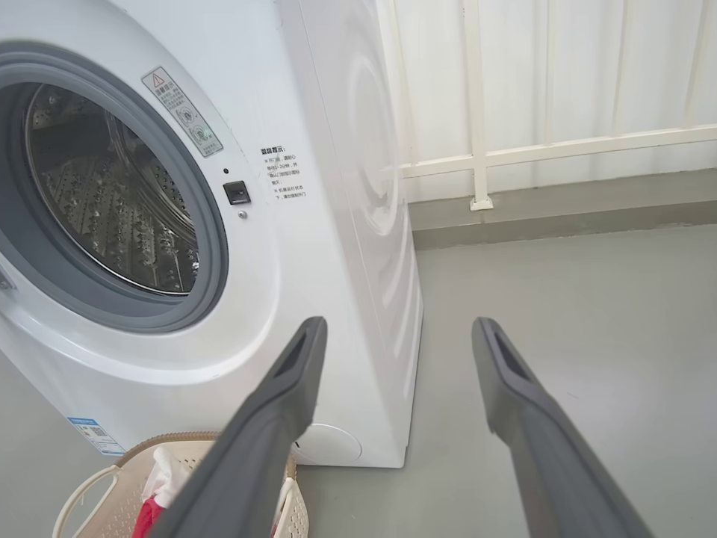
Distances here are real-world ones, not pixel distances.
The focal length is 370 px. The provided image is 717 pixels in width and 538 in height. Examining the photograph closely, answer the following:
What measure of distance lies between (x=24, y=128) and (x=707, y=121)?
1548 mm

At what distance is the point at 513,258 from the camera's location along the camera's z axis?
1042 millimetres

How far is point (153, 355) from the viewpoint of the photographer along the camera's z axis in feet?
1.726

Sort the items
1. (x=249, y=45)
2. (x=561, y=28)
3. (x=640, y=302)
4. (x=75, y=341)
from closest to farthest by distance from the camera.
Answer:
(x=249, y=45)
(x=75, y=341)
(x=640, y=302)
(x=561, y=28)

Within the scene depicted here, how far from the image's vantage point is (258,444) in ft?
0.217

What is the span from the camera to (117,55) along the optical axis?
0.332m

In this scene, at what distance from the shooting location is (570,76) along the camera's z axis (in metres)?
1.023

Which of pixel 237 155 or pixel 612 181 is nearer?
pixel 237 155

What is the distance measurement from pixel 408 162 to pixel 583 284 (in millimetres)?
666

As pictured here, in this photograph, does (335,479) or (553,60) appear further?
(553,60)

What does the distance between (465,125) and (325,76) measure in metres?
0.912

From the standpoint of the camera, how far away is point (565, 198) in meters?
1.127

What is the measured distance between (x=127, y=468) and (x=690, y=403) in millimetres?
866

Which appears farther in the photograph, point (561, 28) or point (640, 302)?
point (561, 28)

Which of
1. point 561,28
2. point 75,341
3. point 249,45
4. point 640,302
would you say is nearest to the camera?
point 249,45

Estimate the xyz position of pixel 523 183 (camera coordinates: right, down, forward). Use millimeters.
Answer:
(562, -291, 1230)

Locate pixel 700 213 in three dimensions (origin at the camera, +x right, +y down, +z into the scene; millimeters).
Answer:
(949, -159, 938)

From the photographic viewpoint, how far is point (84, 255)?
1.859 ft

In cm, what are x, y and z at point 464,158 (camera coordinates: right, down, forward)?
(33.4, -34.8, 115.9)

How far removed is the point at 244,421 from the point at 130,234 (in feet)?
2.605

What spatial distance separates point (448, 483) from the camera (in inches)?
20.24

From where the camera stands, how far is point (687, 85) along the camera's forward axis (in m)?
0.971

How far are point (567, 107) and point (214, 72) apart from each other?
109.8 centimetres
